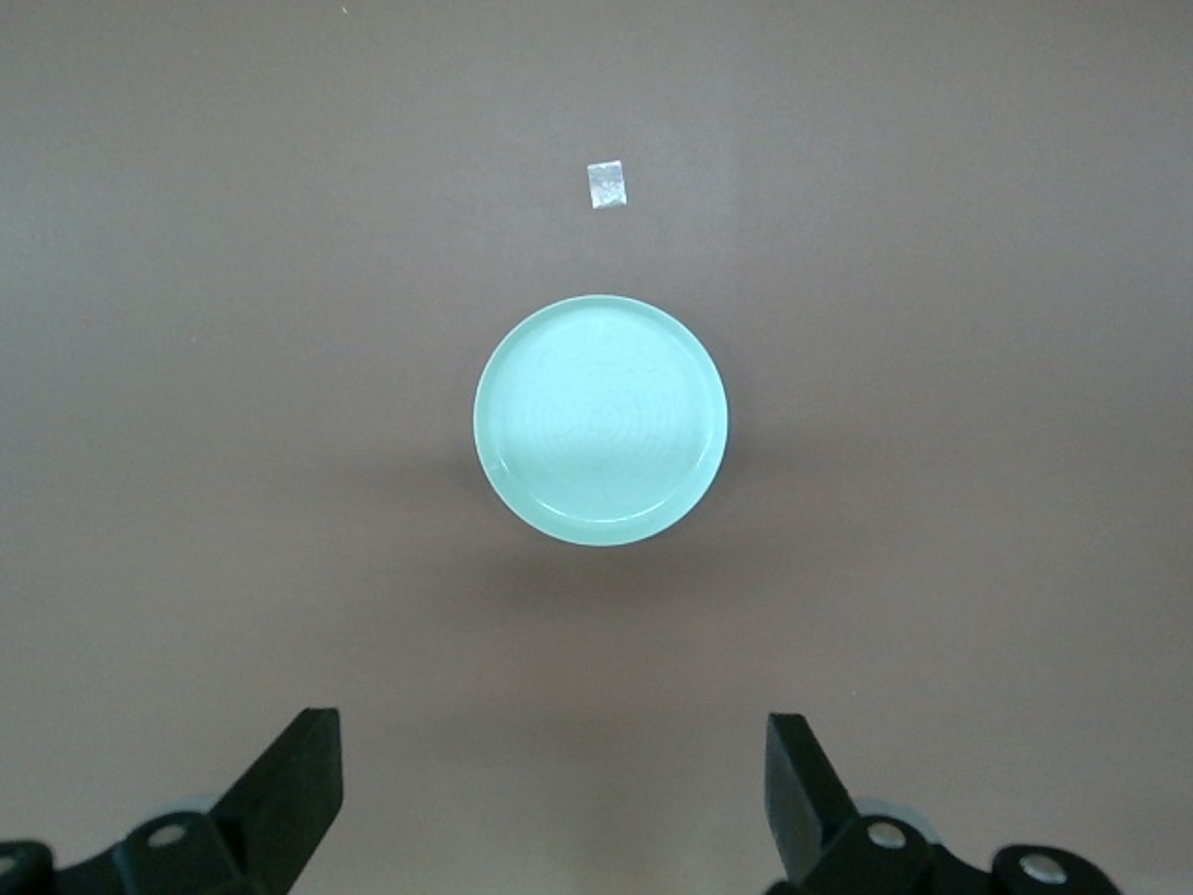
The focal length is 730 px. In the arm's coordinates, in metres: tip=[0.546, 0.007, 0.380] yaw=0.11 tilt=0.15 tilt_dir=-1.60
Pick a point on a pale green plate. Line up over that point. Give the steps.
Pale green plate: at (603, 411)
Going straight down, the gripper lands at: (598, 418)
Error right in the picture ≈ 0.004 m
Error up in the picture ≈ 0.006 m
Picture right, in the arm's axes = (cos(yaw), sin(yaw)) = (cos(0.11), sin(0.11)) = (0.994, 0.110)
Picture up, in the arm's axes = (-sin(yaw), cos(yaw)) = (-0.110, 0.994)
Move = error right · picture right + error up · picture up = 0.004 · (0.994, 0.110) + 0.006 · (-0.110, 0.994) = (0.003, 0.006) m
Goal = tip + move = (0.546, 0.007) + (0.003, 0.006) = (0.549, 0.013) m
Length of the move = √(0.003² + 0.006²) = 0.007 m
Lined up to begin with (within 0.02 m)? 0.007 < 0.02, so yes
